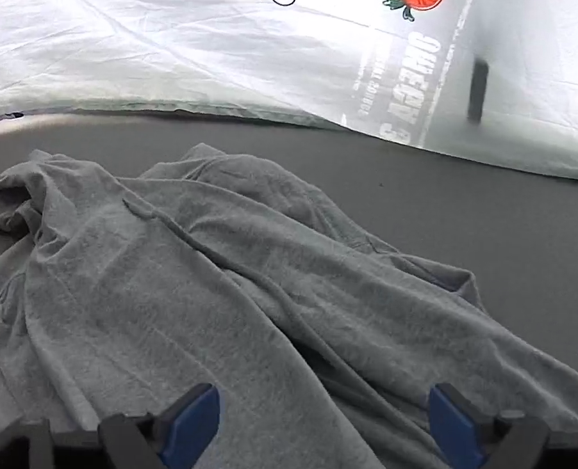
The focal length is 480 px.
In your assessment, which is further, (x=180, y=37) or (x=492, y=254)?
(x=180, y=37)

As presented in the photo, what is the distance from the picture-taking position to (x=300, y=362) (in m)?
0.25

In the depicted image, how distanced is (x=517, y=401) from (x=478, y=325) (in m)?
0.05

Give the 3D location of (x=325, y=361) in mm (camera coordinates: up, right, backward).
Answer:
(-73, 21, -266)

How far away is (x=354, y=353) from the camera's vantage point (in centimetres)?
26.7

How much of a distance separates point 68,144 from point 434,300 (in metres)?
0.47

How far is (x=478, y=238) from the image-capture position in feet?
1.17

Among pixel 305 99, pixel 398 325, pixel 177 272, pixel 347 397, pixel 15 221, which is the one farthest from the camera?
pixel 305 99

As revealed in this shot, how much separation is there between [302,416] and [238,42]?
1.223 ft

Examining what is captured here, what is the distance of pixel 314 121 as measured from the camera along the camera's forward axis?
48.5cm

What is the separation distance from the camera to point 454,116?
43.0cm

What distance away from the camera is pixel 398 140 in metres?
0.46

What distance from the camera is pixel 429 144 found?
1.470ft

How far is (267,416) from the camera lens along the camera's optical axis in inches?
9.42

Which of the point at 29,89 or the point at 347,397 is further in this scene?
the point at 29,89

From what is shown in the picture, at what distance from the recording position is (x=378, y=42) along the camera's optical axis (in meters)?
0.41

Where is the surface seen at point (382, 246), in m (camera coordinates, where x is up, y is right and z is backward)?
(-0.008, 0.069, -0.351)

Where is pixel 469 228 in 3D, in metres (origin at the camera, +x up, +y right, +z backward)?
(0.006, 0.145, -0.367)

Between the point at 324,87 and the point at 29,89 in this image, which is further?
the point at 29,89

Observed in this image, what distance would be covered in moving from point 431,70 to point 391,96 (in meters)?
0.05

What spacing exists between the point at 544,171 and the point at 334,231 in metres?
0.23

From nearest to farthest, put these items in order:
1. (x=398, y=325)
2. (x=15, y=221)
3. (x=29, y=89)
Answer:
(x=398, y=325), (x=15, y=221), (x=29, y=89)

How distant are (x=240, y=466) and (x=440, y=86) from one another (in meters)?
0.36
